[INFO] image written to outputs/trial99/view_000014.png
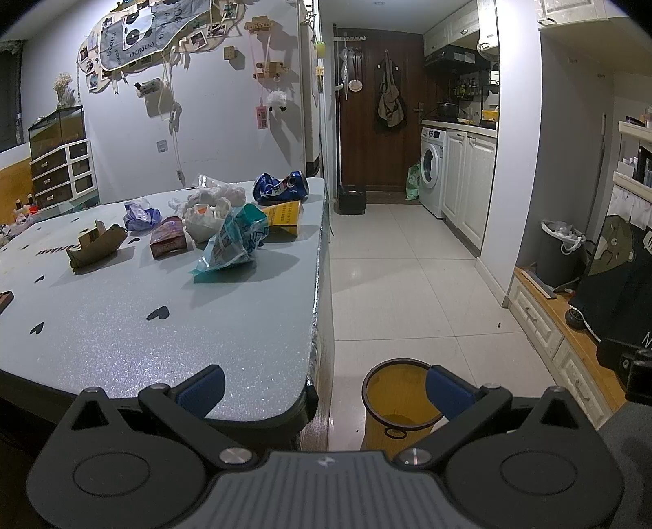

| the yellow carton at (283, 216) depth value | 40 cm |
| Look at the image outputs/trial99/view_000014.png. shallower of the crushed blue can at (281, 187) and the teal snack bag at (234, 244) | The teal snack bag |
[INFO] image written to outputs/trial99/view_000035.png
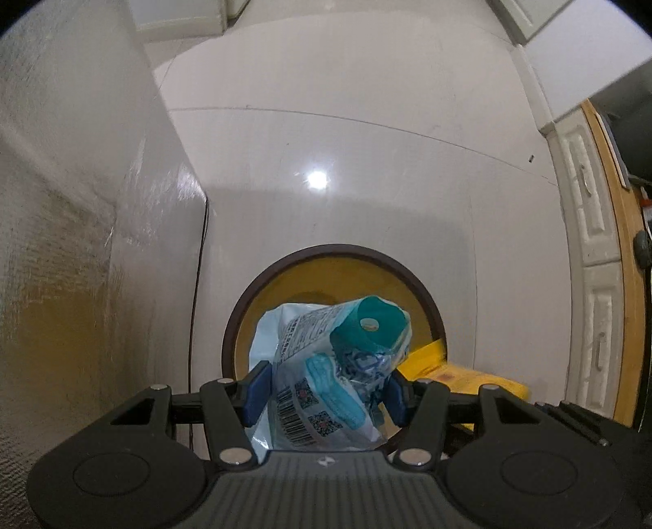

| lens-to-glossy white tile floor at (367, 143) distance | 61 cm |
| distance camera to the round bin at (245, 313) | 29 cm |
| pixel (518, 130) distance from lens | 71 cm |
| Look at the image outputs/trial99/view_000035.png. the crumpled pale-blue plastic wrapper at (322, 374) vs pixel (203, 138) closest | The crumpled pale-blue plastic wrapper at (322, 374) |
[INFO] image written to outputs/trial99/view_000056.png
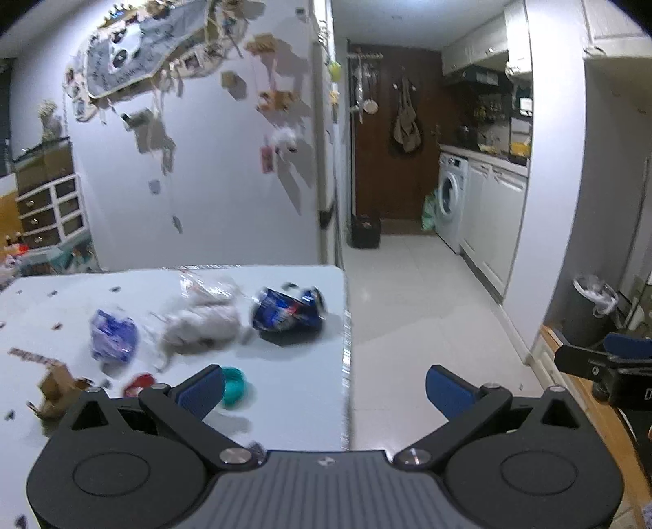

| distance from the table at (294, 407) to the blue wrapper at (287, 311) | 14 cm |
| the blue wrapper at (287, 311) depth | 41 cm |
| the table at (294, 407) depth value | 32 cm |
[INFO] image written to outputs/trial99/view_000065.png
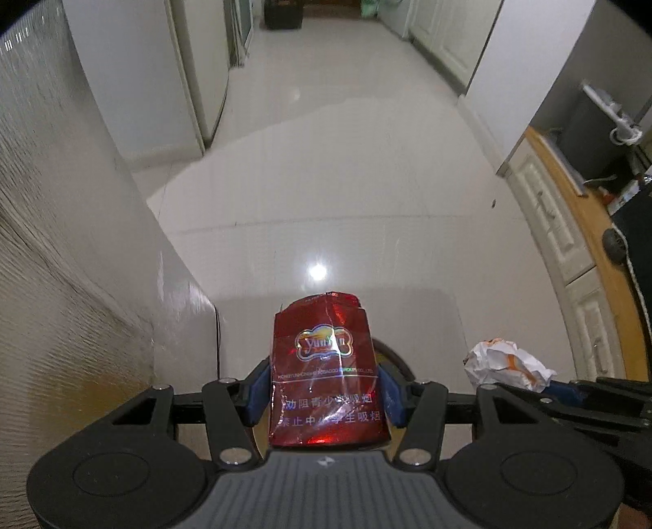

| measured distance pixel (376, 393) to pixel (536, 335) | 83 cm |
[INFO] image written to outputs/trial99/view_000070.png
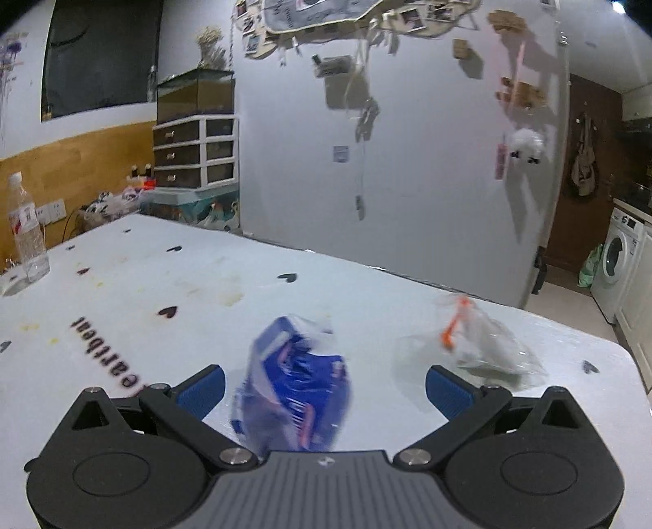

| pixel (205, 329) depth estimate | 32 cm |
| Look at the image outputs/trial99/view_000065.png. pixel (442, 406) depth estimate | 8 cm |
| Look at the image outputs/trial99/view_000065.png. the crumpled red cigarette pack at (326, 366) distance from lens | 13 cm |
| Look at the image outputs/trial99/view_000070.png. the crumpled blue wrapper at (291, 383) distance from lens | 22 cm |
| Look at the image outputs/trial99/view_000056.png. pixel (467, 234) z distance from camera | 220 cm |
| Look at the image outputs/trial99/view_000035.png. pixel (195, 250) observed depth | 49 cm |
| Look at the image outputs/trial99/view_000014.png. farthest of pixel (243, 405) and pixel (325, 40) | Pixel (325, 40) |
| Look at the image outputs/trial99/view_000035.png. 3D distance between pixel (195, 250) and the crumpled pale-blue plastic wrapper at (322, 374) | 45 cm |
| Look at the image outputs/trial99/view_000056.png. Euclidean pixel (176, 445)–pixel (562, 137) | 152 cm |
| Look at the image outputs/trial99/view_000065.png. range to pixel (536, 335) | 72 cm |
